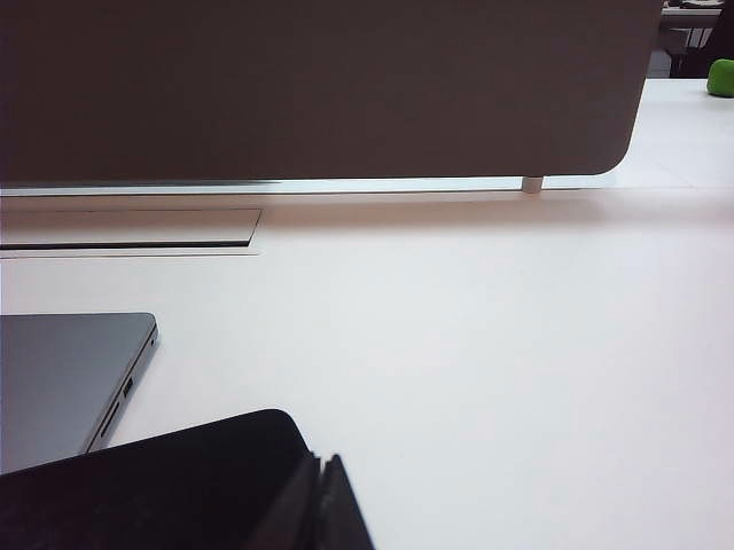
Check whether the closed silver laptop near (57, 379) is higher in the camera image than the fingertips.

yes

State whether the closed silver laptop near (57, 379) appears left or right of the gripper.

left

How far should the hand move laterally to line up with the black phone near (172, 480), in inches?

left 3.5 in

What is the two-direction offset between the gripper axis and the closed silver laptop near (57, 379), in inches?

left 7.2 in, then down 5.3 in

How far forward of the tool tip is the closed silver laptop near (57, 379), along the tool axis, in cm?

16.7 cm

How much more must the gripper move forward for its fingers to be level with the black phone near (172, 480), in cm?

9.6 cm

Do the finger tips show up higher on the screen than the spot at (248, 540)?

yes

